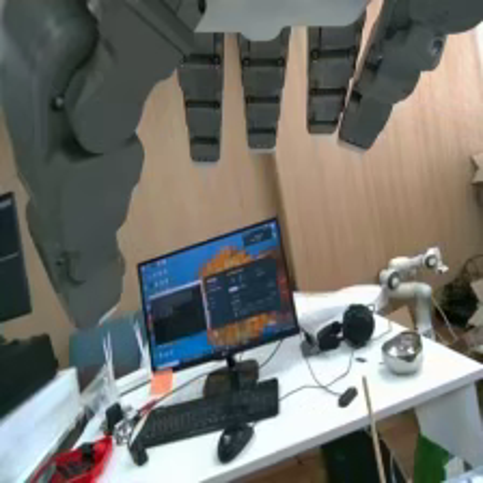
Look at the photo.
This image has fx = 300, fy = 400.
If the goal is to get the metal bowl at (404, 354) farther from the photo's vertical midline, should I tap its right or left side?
left
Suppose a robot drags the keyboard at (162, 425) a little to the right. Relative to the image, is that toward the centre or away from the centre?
toward the centre
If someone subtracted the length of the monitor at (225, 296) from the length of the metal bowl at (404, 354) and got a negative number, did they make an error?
no
